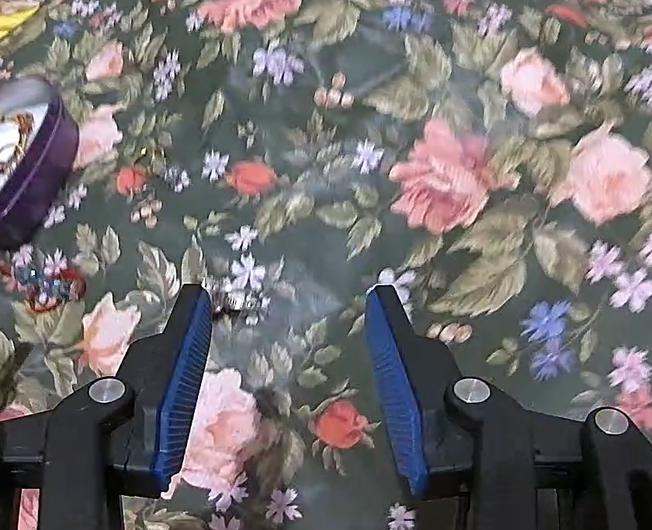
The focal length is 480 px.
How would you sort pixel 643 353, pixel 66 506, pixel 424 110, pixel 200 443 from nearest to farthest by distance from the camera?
pixel 66 506, pixel 643 353, pixel 200 443, pixel 424 110

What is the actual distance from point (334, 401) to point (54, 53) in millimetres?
309

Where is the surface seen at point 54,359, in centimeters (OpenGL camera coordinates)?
(-11.5, -4.5, -18.2)

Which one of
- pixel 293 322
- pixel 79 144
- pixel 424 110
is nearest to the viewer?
pixel 293 322

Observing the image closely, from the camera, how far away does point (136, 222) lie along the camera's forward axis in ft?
0.692

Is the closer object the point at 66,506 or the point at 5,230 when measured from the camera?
the point at 66,506

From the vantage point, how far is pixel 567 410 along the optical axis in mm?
118

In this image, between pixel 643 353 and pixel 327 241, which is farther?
pixel 327 241

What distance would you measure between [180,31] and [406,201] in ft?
0.561

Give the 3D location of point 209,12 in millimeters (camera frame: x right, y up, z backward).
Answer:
(-68, 147, -249)

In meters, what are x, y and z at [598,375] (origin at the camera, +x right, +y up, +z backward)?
(0.077, -0.034, -0.119)

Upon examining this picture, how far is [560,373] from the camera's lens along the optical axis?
0.411 feet

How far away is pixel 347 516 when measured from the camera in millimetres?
139

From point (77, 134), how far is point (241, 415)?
186 mm

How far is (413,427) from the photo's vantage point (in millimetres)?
75

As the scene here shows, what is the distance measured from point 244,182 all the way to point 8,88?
0.164 m

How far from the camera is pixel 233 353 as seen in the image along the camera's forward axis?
0.601 ft

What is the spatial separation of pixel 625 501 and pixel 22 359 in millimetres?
217

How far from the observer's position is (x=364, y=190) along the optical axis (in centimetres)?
21.0

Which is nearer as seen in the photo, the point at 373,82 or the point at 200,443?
the point at 200,443

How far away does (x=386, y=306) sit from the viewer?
114 millimetres

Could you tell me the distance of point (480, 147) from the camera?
0.667ft

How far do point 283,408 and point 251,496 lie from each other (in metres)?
0.035
